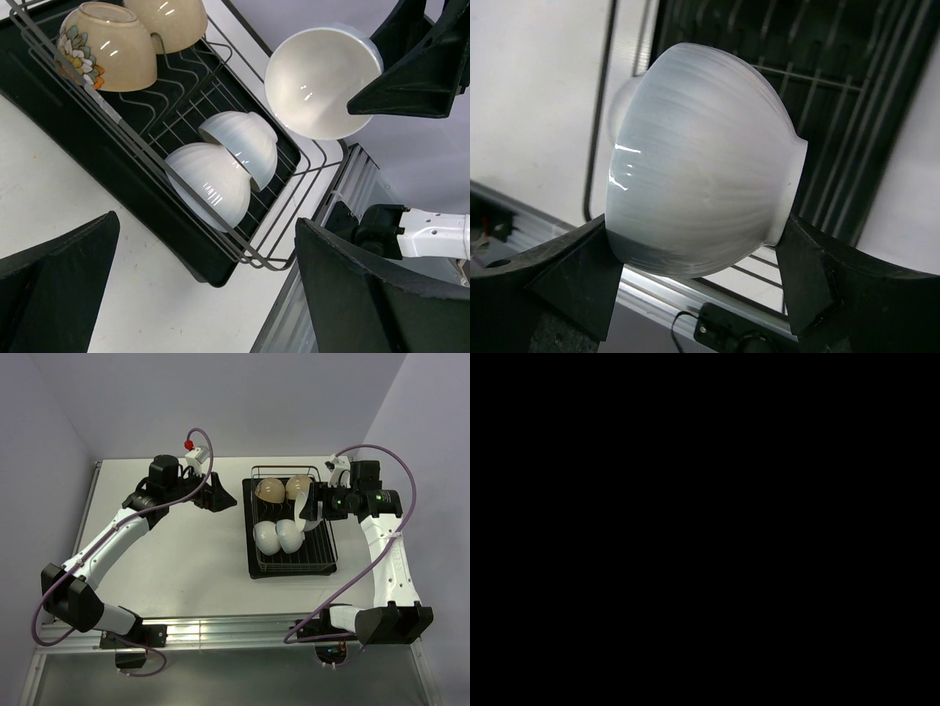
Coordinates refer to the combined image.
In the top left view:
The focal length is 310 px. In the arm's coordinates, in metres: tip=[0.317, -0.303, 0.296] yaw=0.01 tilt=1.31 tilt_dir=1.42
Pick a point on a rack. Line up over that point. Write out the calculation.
Rack: pixel (87, 153)
Spot straight below the gripper: (97, 272)
Offset right in the picture ≈ -0.040 m
Offset up in the picture ≈ 0.136 m
Picture right, in the arm's axes = (cos(yaw), sin(yaw)) = (cos(0.01), sin(0.01)) = (1.000, 0.010)
Picture up, in the arm's axes = (-sin(yaw), cos(yaw)) = (-0.010, 1.000)
Move = offset right * picture right + offset up * picture up = -0.040 * (1.000, 0.010) + 0.136 * (-0.010, 1.000) = (-0.041, 0.136) m
Target = tip + move = (0.317, -0.303) + (-0.041, 0.136) = (0.276, -0.167) m
Length of the move = sqrt((-0.041)^2 + 0.136^2) = 0.142 m
Lined up before the move (within 0.02 m)? 0.142 >= 0.02, so no
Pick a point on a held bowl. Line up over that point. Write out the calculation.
Held bowl: pixel (321, 83)
Spot straight below the gripper: (97, 272)
Offset right in the picture ≈ 0.147 m
Offset up in the picture ≈ 0.175 m
Picture right, in the arm's axes = (cos(yaw), sin(yaw)) = (cos(0.01), sin(0.01)) = (1.000, 0.010)
Picture up, in the arm's axes = (-sin(yaw), cos(yaw)) = (-0.010, 1.000)
Move = offset right * picture right + offset up * picture up = 0.147 * (1.000, 0.010) + 0.175 * (-0.010, 1.000) = (0.145, 0.176) m
Target = tip + move = (0.317, -0.303) + (0.145, 0.176) = (0.462, -0.127) m
Length of the move = sqrt(0.145^2 + 0.176^2) = 0.228 m
Lined up before the move (within 0.02 m)? 0.228 >= 0.02, so no
